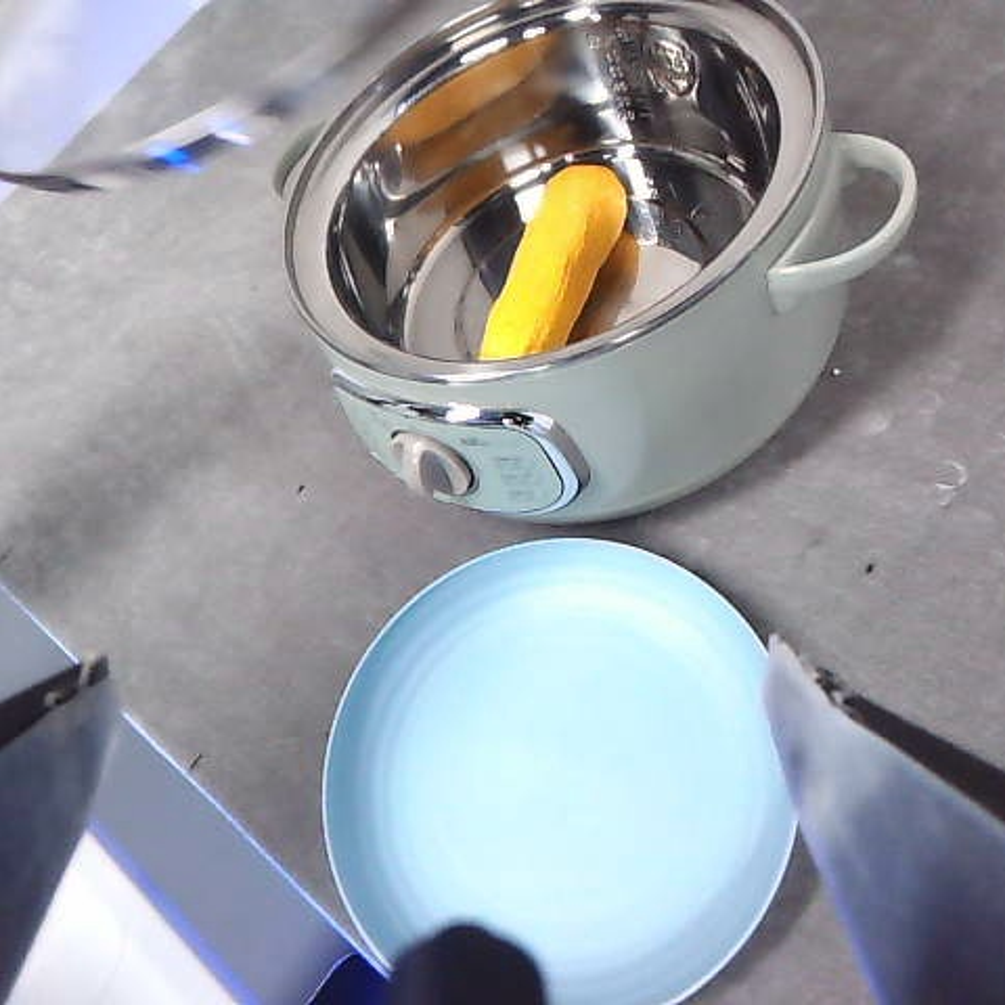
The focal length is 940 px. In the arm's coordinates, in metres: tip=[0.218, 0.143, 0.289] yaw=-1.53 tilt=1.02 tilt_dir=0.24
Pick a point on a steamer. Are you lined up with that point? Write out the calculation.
Steamer: at (601, 400)
Going straight down, the gripper lands at: (673, 978)
Offset right in the image ≈ 0.009 m (measured in the arm's xy plane; from this camera angle, the point appears left of the landing spot)
Offset up in the image ≈ 0.183 m
Image right, in the arm's axes = (cos(yaw), sin(yaw)) = (cos(-1.53), sin(-1.53)) = (0.041, -0.999)
Image up, in the arm's axes = (-sin(yaw), cos(yaw)) = (0.999, 0.041)
Move = offset right * image right + offset up * image up = 0.009 * (0.041, -0.999) + 0.183 * (0.999, 0.041) = (0.183, -0.001) m
New position = tip + move = (0.218, 0.143) + (0.183, -0.001) = (0.401, 0.142) m
Length of the move = sqrt(0.183^2 + (-0.001)^2) = 0.183 m
Lined up (within 0.02 m)? 0.183 >= 0.02, so no
